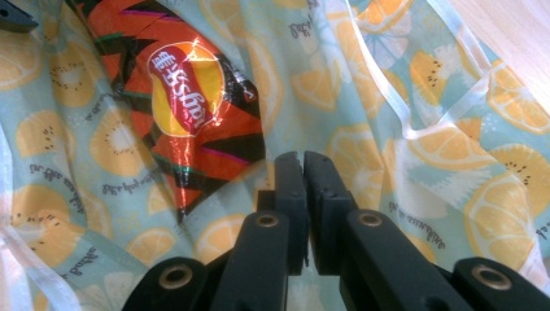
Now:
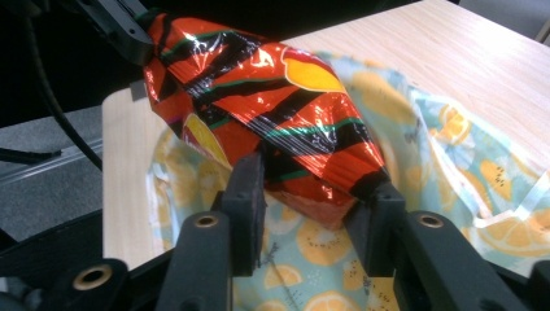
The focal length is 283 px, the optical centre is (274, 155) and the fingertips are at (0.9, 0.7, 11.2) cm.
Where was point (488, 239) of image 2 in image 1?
[419, 151]
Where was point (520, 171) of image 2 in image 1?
[461, 67]
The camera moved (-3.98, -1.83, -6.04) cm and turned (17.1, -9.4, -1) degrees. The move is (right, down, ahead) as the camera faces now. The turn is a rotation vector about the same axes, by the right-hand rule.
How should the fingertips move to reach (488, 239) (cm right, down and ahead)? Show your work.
Match in image 1: (419, 151)
Lens distortion: small, but the parallax is too slight for a reliable depth
Depth by eye ≈ 21.1 cm
Right of the camera = (x − centre x) × depth ÷ focal length = (488 − 274) × 21.1 ÷ 283 = 16.0 cm
Down from the camera = (y − centre y) × depth ÷ focal length = (239 − 155) × 21.1 ÷ 283 = 6.3 cm
From the fingertips = (right, down, depth) − fingertips = (16.0, 6.3, 21.1) − (0.9, 0.7, 11.2) = (15.1, 5.6, 9.9) cm
Between the fingers? no
